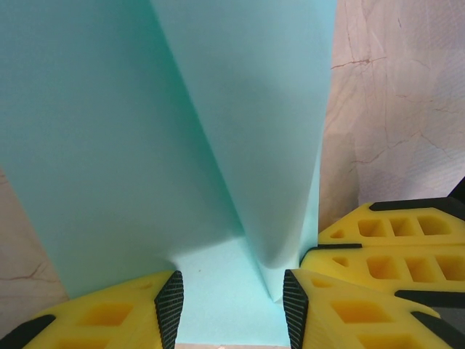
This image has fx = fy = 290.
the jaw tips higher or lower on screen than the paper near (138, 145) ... Lower.
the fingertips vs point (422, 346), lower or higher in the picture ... Higher.
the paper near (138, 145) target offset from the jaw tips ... 0.9in left, then 1.9in up, then 0.1in back.
